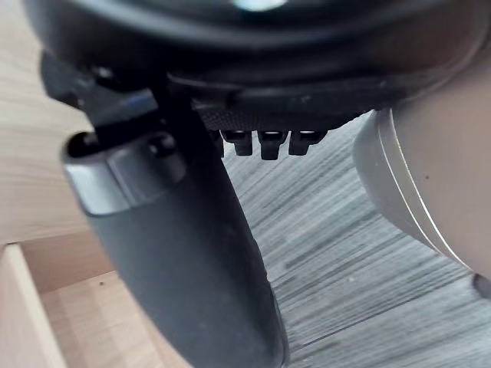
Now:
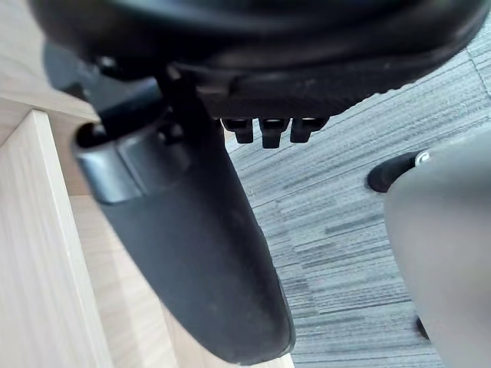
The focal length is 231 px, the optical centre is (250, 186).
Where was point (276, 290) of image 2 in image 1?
on the gripper
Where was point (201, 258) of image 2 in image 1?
on the gripper
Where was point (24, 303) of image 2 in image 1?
out of view
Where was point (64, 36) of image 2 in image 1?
on the gripper
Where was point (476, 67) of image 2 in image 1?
hidden
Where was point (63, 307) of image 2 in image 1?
out of view
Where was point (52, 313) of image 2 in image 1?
out of view
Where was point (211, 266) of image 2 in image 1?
on the gripper
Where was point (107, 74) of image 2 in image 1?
on the gripper
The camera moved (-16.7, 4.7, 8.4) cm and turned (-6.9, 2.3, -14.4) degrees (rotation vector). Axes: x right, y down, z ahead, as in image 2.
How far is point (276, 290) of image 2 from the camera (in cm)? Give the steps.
In image 1: it moves with the camera, so can't triangulate
Depth: about 7.7 cm
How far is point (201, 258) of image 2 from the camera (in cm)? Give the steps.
In image 1: it moves with the camera, so can't triangulate
Depth: about 5.8 cm
